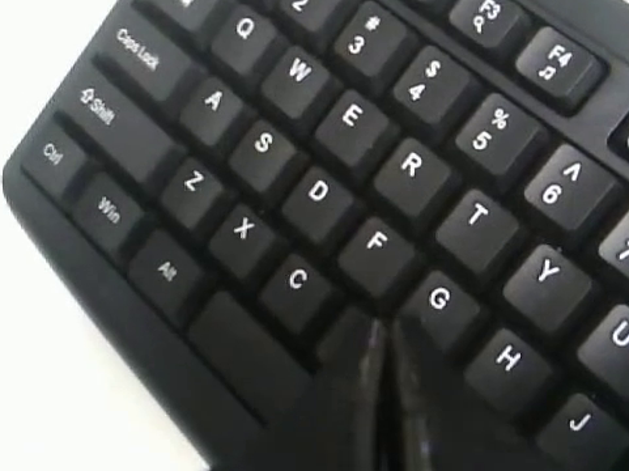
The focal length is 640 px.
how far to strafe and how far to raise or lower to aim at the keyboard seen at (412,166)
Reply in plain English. Slide 0.7 cm to the right and 3.3 cm up.
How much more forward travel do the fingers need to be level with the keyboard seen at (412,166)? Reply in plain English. 4.2 cm ahead.
